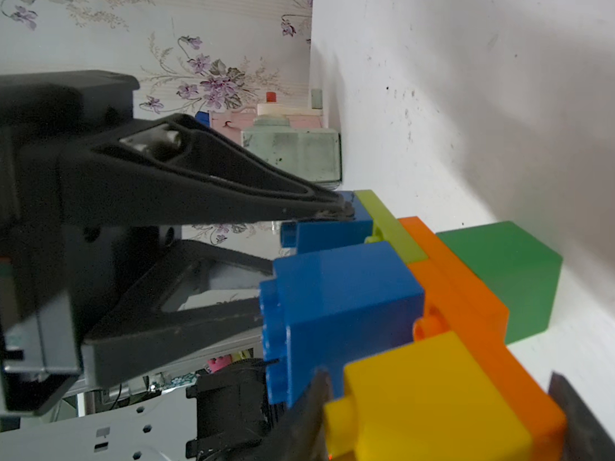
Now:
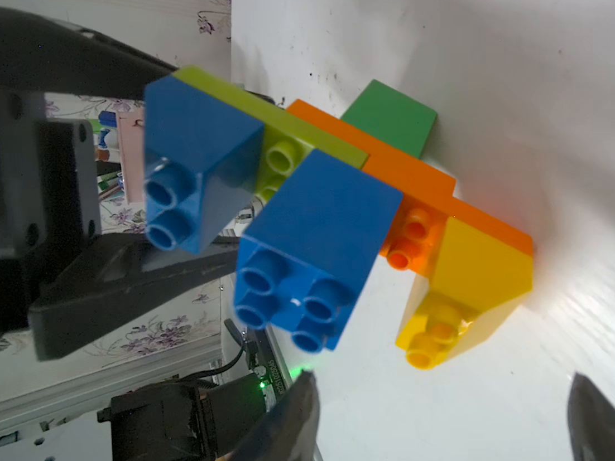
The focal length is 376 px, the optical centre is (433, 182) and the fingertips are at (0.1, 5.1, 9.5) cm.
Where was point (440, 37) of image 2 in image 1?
[537, 68]
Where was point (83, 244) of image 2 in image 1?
[157, 255]
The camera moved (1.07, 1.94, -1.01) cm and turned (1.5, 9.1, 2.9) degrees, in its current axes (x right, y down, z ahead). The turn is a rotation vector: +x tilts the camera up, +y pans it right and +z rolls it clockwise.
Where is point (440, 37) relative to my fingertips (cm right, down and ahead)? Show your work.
In image 1: (537, 68)
Lens distortion: small
With the camera's turn undone = (537, 68) rotated by (-1.5, -9.1, -2.9) degrees = (469, 78)
Shift in y = 78 − 37 = 41 px
Pixels from centre = 78 − 182 = -104 px
Depth = (focal length × move down − pixels from centre × move ahead) / shift = (376 × 1.94 − (-104) × (-1.01)) / 41 = (729.44 − 105.04) / 41 = 624.4 / 41 = 15.2 cm
Right of the camera ≈ 0.3 cm
Down from the camera ≈ -5.5 cm
Offset = (right, down, depth) − fingertips = (0.3, -5.5, 15.2) − (0.1, 5.1, 9.5) = (0.2, -10.6, 5.7) cm
Between the fingers? no
